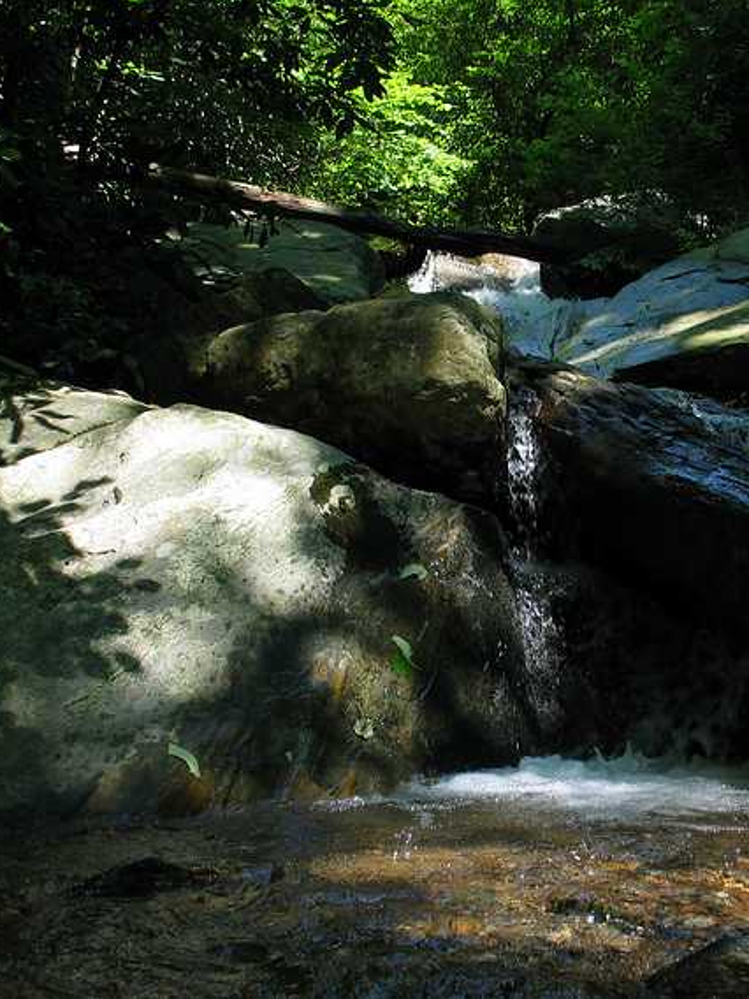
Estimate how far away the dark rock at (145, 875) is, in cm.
280.1
